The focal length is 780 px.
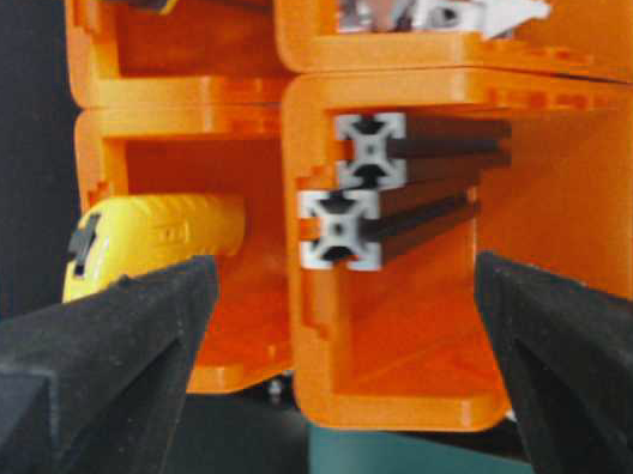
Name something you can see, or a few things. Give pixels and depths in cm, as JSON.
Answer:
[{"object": "yellow tape measure", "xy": [154, 242], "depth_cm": 27.5}, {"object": "orange container rack", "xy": [554, 249], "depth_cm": 33.2}]

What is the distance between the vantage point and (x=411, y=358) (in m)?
0.26

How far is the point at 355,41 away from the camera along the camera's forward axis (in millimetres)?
217

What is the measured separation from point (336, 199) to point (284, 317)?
0.14 meters

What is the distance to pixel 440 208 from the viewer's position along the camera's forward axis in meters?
0.27

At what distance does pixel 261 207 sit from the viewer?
0.36 metres

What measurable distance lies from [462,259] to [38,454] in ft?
0.96

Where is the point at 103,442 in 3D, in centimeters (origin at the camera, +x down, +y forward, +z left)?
(3.1, 11.7, 3.2)

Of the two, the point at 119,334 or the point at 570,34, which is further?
the point at 570,34

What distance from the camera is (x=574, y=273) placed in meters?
0.33

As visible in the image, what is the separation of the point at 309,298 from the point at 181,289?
0.351 feet

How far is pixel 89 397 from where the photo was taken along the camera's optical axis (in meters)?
0.09

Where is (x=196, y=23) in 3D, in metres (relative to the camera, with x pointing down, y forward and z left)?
(-0.093, 0.340, 0.052)

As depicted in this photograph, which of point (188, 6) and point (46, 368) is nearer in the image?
point (46, 368)

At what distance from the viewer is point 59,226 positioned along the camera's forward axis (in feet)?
1.45

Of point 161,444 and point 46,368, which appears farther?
point 161,444

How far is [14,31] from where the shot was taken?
415mm

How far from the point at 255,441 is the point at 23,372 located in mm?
355
